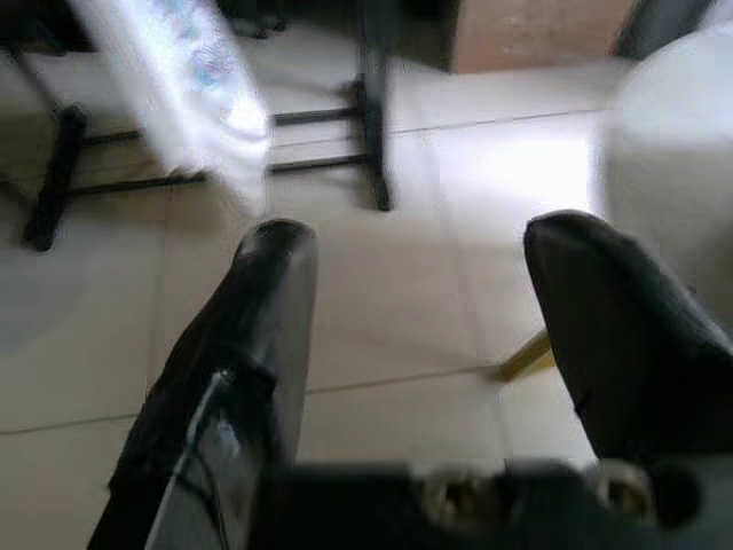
1. What's the distance to the spot at pixel (535, 259) from the camera position (inches)? Digits only.
4.1
2. Is the spot at pixel (159, 92) farther from the camera than the spot at pixel (388, 526), or is it the other way around?
spot at pixel (159, 92)
3. The spot at pixel (640, 175) vs the spot at pixel (147, 301): is the first one nearer the camera?
yes
4. I want the one farther from the camera, the spot at pixel (454, 46) or the spot at pixel (143, 44).
spot at pixel (454, 46)
5. Distance of the spot at pixel (159, 92) relative to the spot at pixel (143, 44) (inches)? Digits only.
2.0
